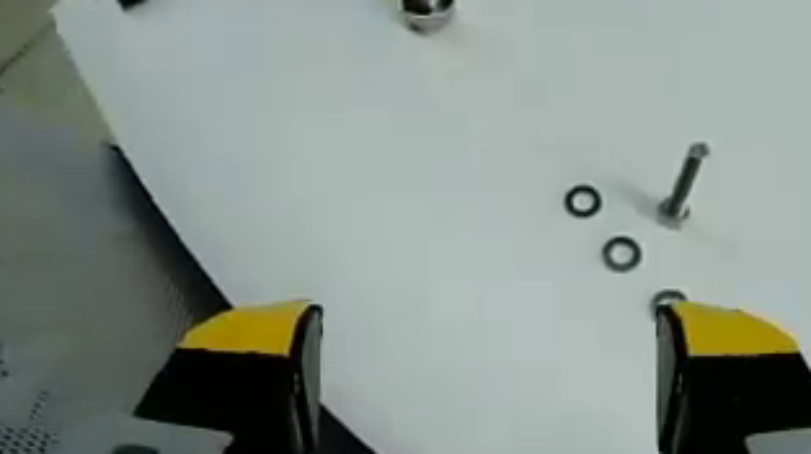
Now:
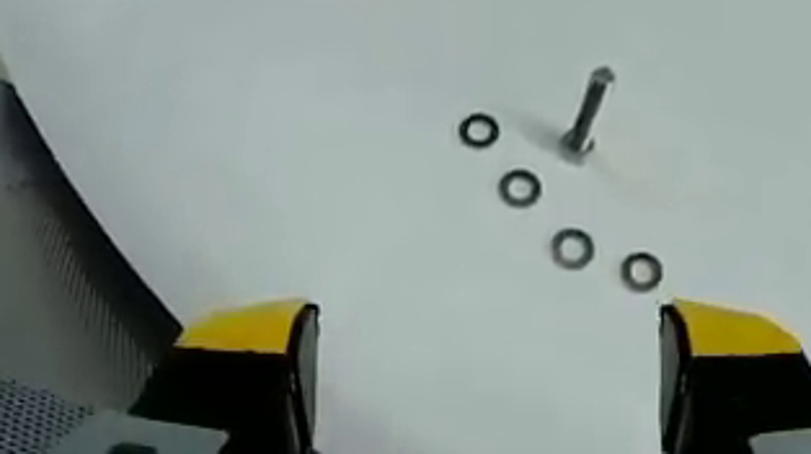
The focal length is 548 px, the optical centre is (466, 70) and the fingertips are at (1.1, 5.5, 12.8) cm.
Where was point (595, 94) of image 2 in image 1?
[691, 167]
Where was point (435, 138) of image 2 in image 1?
[540, 208]
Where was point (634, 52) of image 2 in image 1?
[721, 117]
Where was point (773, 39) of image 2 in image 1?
out of view
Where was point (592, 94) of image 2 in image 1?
[689, 167]
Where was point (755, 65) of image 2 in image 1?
out of view
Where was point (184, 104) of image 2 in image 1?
[296, 173]
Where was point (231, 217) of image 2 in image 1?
[343, 279]
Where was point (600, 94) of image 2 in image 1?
[696, 167]
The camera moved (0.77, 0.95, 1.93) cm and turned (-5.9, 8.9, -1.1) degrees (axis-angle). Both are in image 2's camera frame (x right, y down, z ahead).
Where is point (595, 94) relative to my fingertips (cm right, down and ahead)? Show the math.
Same point in image 1: (691, 167)
Lens distortion: too large to triangulate
Depth by eye ≈ 21.6 cm
Right of the camera = (x − centre x) × depth ÷ focal length = (595 − 466) × 21.6 ÷ 548 = 5.1 cm
Down from the camera = (y − centre y) × depth ÷ focal length = (94 − 70) × 21.6 ÷ 548 = 0.9 cm
Offset = (right, down, depth) − fingertips = (5.1, 0.9, 21.6) − (1.1, 5.5, 12.8) = (4.0, -4.6, 8.8) cm
If I closed now, would that point be between the fingertips? no
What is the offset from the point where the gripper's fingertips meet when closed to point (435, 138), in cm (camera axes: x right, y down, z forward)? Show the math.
Same point in image 1: (540, 208)
Lens distortion: too large to triangulate
Depth by eye ≈ 25.8 cm
Right of the camera = (x − centre x) × depth ÷ focal length = (435 − 466) × 25.8 ÷ 548 = -1.5 cm
Down from the camera = (y − centre y) × depth ÷ focal length = (138 − 70) × 25.8 ÷ 548 = 3.2 cm
Offset = (right, down, depth) − fingertips = (-1.5, 3.2, 25.8) − (1.1, 5.5, 12.8) = (-2.6, -2.3, 13.0) cm
If I closed now, would that point be between the fingertips? no
